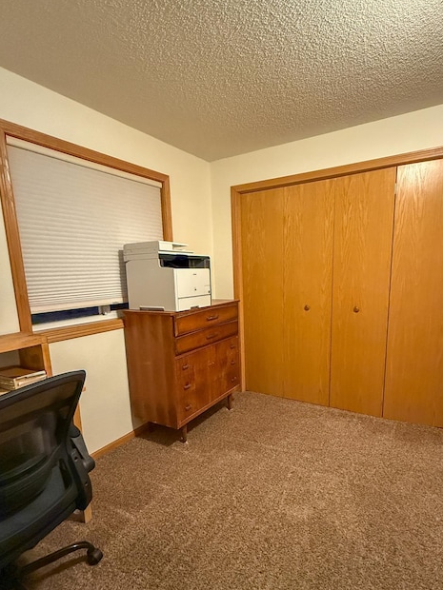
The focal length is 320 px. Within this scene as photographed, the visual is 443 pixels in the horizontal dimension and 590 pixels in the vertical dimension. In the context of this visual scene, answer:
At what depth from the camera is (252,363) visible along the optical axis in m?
3.28

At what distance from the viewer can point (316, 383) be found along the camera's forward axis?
9.51 ft

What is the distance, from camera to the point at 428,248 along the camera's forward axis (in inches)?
94.9

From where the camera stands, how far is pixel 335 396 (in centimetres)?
281

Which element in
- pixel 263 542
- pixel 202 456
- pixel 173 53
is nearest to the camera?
pixel 263 542

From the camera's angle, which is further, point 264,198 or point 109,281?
point 264,198

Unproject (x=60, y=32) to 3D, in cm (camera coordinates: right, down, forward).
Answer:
(-72, -116, 161)

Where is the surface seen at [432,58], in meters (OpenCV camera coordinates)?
(1.12, -1.23, 1.85)

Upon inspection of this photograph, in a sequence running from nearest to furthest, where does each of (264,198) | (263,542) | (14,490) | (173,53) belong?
1. (14,490)
2. (263,542)
3. (173,53)
4. (264,198)

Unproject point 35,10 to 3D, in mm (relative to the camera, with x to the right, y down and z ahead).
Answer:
(-760, -1144, 1484)

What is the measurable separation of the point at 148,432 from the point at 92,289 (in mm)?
1247

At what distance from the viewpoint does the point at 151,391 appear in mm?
2363

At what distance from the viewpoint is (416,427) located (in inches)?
95.3

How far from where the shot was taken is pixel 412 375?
2473 millimetres

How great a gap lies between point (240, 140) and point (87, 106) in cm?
120

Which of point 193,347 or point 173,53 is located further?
point 193,347

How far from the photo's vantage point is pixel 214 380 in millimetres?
2607

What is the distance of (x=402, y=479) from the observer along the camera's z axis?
182 centimetres

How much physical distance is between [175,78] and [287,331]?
2.09m

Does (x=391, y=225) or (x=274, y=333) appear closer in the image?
(x=391, y=225)

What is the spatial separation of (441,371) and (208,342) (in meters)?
1.83

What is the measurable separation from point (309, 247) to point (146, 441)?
7.00 feet

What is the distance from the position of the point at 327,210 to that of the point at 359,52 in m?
1.13
